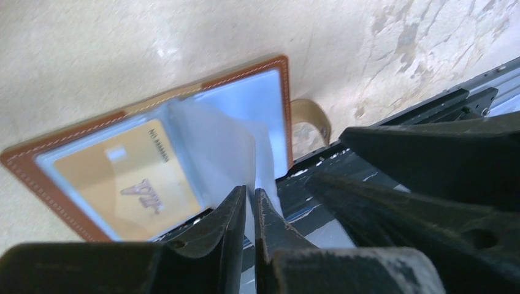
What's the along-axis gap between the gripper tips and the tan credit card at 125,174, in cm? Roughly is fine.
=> Around 1 centimetre.
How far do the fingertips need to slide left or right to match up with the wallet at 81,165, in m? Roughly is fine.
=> 0.09 metres to the left.
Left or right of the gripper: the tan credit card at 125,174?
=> Left.
